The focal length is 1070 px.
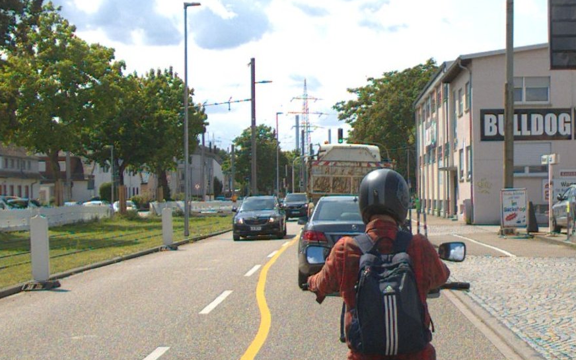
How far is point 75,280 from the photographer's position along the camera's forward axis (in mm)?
20575

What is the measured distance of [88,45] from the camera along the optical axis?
198ft

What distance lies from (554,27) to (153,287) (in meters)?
12.2

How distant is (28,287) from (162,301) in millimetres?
3903

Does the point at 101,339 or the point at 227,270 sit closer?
the point at 101,339

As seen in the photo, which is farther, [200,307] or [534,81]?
[534,81]

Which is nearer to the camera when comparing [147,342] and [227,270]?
[147,342]

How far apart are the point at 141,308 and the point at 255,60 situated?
56095 millimetres

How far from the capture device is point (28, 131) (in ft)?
180

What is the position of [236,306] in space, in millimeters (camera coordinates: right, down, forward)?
(-701, 1657, 14670)

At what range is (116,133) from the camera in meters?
74.1

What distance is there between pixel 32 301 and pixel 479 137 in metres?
35.1

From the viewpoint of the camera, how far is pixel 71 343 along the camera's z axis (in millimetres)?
11559

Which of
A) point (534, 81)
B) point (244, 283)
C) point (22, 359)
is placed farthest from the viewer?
point (534, 81)

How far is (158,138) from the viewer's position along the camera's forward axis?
7535cm

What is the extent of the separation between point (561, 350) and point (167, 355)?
3831mm

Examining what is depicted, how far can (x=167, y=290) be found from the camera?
17.6 m

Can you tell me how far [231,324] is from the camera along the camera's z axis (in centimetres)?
1296

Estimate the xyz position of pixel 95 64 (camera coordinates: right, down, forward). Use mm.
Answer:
(-10788, -6198, 61288)

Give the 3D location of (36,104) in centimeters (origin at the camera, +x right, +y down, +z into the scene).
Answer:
(-1265, -364, 5523)

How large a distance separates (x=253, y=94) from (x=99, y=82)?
14.3 m

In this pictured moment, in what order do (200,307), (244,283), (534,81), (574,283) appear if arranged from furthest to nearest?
(534,81), (244,283), (574,283), (200,307)

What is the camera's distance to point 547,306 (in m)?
14.1
